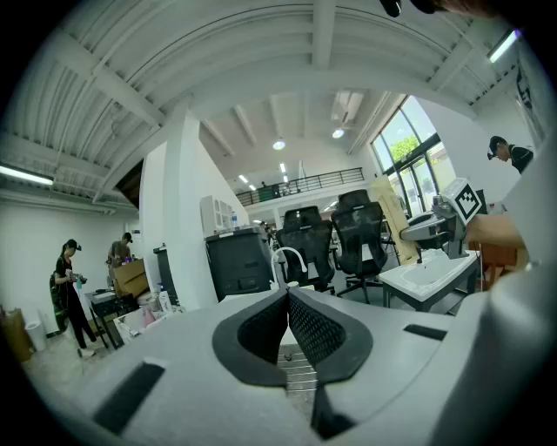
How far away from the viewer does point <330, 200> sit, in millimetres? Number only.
6309

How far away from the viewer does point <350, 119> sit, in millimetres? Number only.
4441

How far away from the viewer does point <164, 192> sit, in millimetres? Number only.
862

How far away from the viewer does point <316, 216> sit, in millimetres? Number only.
1144

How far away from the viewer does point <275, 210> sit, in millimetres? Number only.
6212

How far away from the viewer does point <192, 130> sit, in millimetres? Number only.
1041

